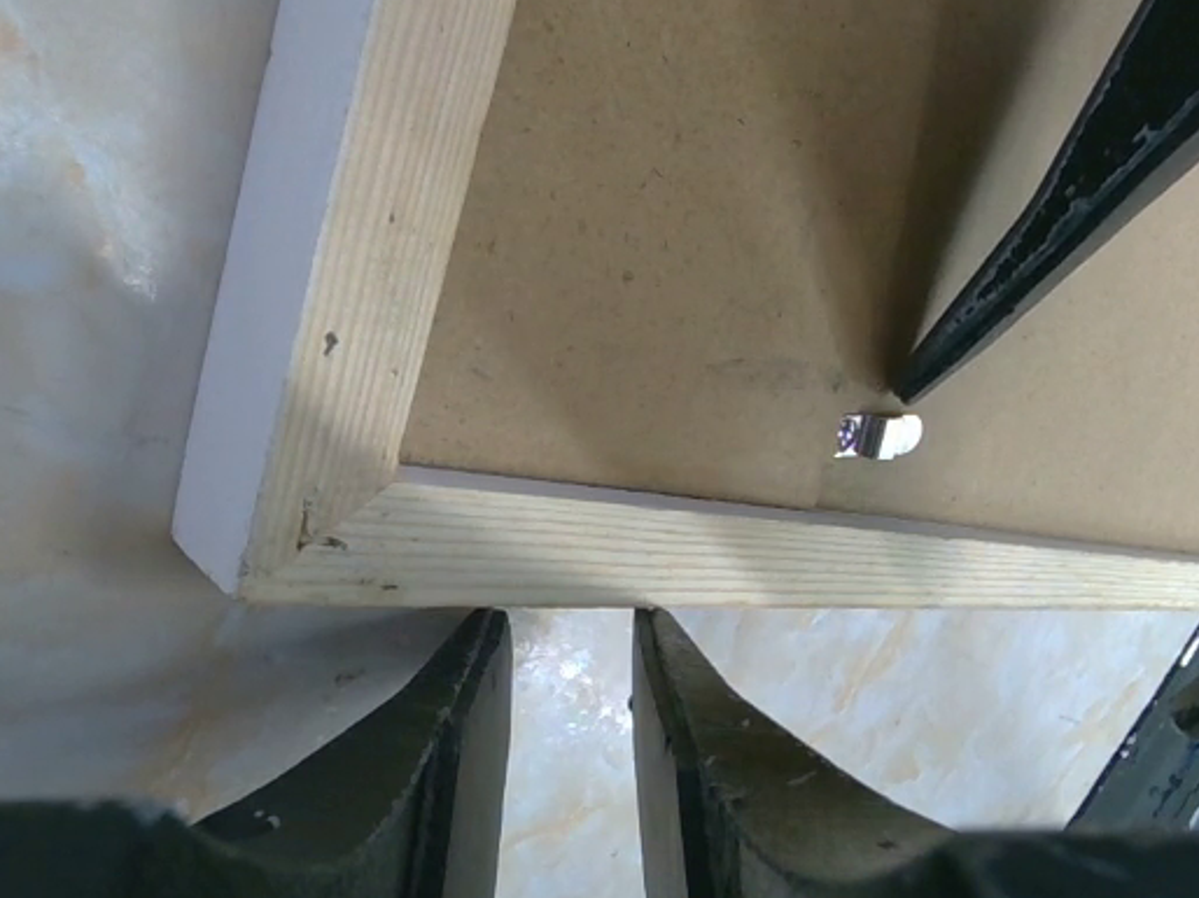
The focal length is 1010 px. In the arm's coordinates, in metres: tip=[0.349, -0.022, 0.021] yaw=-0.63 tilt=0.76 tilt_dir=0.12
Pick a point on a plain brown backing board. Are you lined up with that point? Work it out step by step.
Plain brown backing board: at (780, 113)
Spot straight below the gripper: (528, 607)
Gap right in the picture ≈ 0.032 m
Gap up in the picture ≈ 0.072 m
Picture right, in the arm's axes = (cos(yaw), sin(yaw)) = (cos(-0.63), sin(-0.63)) = (0.808, -0.589)
Picture up, in the arm's axes = (-sin(yaw), cos(yaw)) = (0.589, 0.808)
Move = gap right × picture right + gap up × picture up = 0.032 × (0.808, -0.589) + 0.072 × (0.589, 0.808) = (0.068, 0.039) m
Goal = tip + move = (0.349, -0.022) + (0.068, 0.039) = (0.417, 0.017) m
Length of the move = √(0.068² + 0.039²) = 0.078 m
Lined up (within 0.02 m)? 0.078 ≥ 0.02, so no
